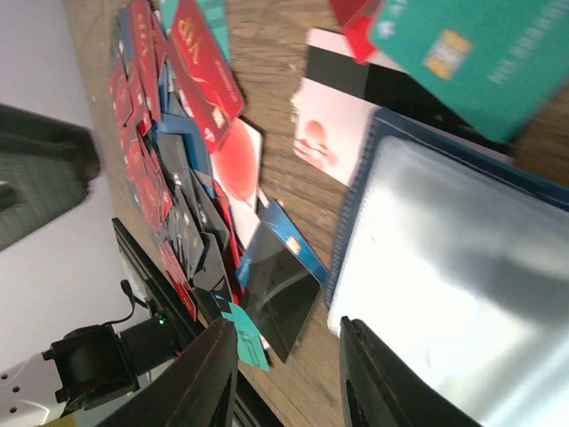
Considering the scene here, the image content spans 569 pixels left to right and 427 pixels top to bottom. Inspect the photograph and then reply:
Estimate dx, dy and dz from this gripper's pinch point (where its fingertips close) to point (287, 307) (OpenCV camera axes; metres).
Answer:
(0.001, 0.022, 0.114)

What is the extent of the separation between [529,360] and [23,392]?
439 millimetres

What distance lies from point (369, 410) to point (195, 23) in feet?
0.691

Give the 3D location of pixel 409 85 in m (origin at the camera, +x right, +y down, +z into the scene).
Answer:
(0.040, -0.040, 0.109)

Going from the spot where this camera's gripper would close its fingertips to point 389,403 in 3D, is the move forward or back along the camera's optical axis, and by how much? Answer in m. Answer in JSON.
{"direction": "back", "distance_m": 0.038}

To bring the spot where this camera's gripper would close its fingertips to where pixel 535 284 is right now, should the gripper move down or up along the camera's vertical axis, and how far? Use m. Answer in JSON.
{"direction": "up", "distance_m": 0.017}

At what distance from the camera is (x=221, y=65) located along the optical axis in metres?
0.190

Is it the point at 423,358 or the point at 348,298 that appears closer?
the point at 423,358

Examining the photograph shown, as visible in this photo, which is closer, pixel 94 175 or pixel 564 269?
pixel 564 269

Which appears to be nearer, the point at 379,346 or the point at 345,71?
the point at 379,346

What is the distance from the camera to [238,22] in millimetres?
170

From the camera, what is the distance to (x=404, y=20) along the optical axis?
10.2cm

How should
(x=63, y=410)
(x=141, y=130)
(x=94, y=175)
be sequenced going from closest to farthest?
(x=94, y=175), (x=141, y=130), (x=63, y=410)

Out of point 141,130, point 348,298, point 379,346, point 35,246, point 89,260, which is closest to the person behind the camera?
point 379,346

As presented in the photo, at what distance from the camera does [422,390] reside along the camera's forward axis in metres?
0.058

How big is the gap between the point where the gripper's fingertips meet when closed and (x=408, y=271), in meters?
0.046

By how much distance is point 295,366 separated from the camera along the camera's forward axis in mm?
231

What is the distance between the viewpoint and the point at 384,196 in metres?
0.110

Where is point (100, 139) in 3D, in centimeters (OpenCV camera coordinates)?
(-27.9, -11.4, 52.8)

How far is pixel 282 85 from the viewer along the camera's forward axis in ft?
0.520

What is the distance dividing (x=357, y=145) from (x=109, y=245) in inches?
27.04

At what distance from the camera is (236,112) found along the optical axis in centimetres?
19.1

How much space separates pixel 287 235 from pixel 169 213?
166 mm

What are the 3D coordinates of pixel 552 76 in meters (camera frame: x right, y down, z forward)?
(0.063, -0.032, 0.080)

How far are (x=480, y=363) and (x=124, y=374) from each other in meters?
0.423

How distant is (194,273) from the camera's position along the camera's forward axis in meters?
0.323

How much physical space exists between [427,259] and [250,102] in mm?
122
